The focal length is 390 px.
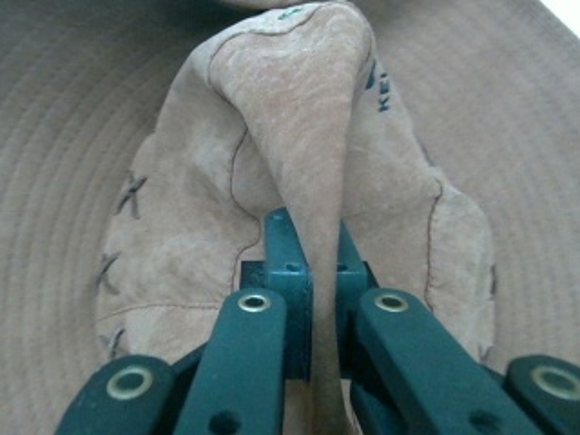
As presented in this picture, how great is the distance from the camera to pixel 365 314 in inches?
2.85

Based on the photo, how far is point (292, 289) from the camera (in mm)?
83

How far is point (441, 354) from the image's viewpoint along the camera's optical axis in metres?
0.06

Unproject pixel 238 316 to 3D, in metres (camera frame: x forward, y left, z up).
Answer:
(0.070, 0.009, -0.018)

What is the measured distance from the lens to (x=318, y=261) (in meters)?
0.09

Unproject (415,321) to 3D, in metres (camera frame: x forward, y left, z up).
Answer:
(0.070, -0.022, -0.018)

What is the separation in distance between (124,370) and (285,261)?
40 millimetres

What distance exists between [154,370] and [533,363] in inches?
2.28

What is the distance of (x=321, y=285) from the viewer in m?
0.08

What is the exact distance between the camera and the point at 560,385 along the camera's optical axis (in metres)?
0.06

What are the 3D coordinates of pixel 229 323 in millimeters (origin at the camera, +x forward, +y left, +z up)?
(68, 11, -18)

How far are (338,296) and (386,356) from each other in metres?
0.02

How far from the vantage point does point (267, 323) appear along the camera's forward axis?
68 millimetres

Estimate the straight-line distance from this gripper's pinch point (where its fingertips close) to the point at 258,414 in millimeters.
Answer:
67

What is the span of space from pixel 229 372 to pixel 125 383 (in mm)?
15

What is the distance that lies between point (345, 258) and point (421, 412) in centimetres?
4.1

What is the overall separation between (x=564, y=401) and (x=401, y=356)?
21 mm

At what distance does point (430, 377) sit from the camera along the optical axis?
5.7 centimetres

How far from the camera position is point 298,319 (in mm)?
84
